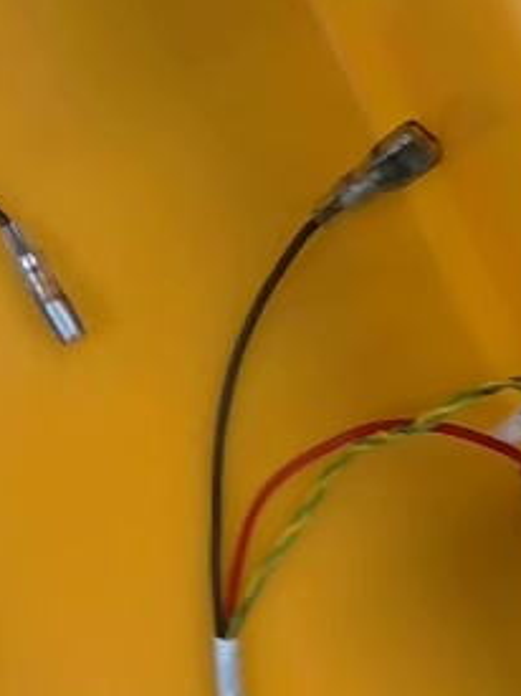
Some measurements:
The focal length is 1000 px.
Which object has the greater depth, the point at (324, 613) or the point at (514, 304)? The point at (324, 613).
distance the point at (82, 692) and the point at (307, 337)
No need to be exact. Spell it out. Three inches.
the depth at the point at (443, 145)? No need to be exact. Spell it out. Six inches.
What's the camera's distance to the point at (127, 307)? No need to be exact. Spell it out. Seven inches.
